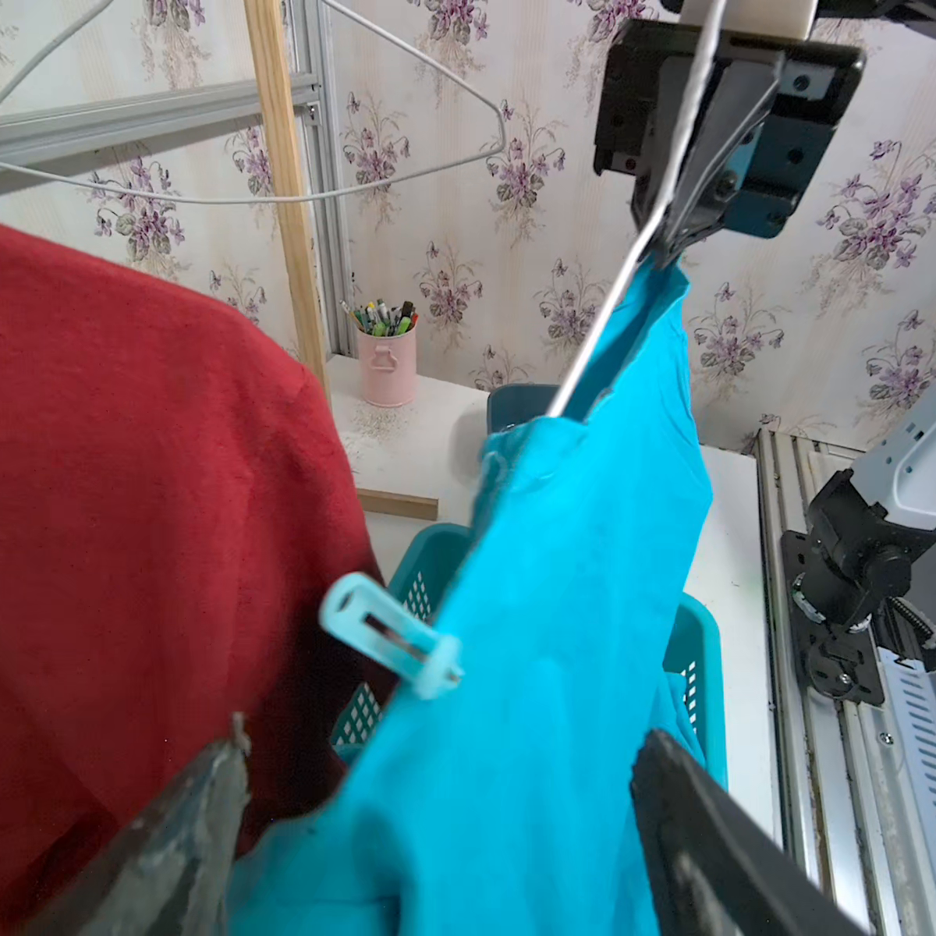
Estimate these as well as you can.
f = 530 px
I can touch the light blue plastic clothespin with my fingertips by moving 1.7 centimetres left, 2.0 centimetres up and 1.9 centimetres forward.
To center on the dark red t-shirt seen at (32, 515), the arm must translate left.
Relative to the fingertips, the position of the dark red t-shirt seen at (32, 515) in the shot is higher.
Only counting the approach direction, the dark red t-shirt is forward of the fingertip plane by 6.1 centimetres.
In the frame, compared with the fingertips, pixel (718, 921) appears lower.
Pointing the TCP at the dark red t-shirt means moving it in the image up.
